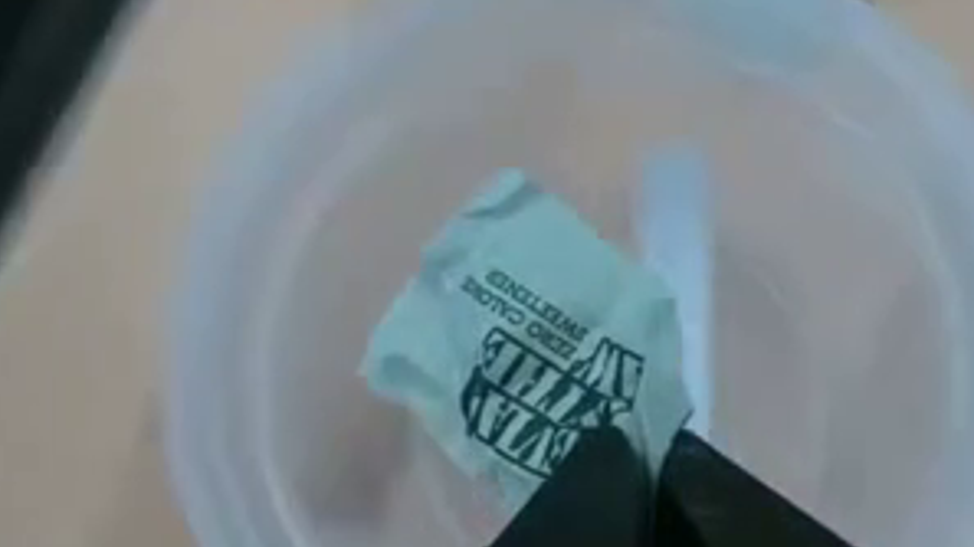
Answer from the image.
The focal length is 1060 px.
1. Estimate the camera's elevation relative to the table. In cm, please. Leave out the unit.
17.4
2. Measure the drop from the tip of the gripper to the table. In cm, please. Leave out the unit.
6.4
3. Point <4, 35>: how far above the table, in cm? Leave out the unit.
0.0
